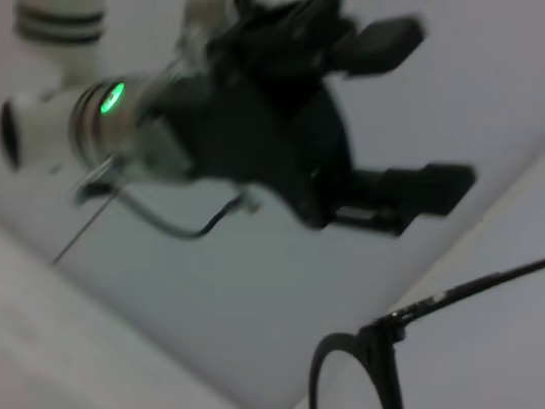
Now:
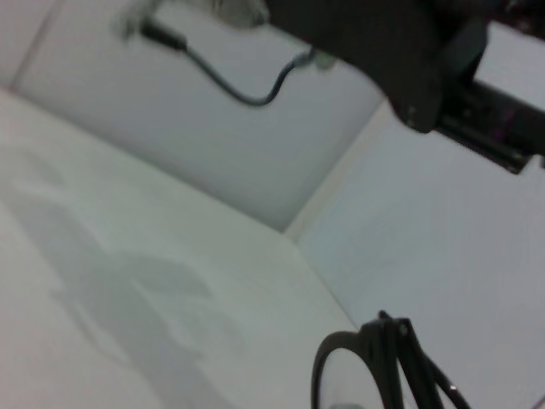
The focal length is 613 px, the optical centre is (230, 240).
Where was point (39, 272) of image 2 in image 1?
out of view
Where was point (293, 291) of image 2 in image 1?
out of view
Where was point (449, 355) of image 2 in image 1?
out of view
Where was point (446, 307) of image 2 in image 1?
out of view
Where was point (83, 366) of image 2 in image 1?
out of view
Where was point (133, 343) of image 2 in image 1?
out of view
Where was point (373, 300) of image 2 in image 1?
out of view
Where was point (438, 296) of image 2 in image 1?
out of view
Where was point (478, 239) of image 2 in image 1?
out of view
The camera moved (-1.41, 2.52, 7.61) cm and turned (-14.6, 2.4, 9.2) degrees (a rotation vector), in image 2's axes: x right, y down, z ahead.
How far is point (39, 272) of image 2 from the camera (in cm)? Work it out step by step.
In image 1: out of view, so can't triangulate
Depth ~ 37.7 cm
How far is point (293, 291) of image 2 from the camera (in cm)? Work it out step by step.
In image 1: out of view, so can't triangulate
Depth ~ 61.9 cm
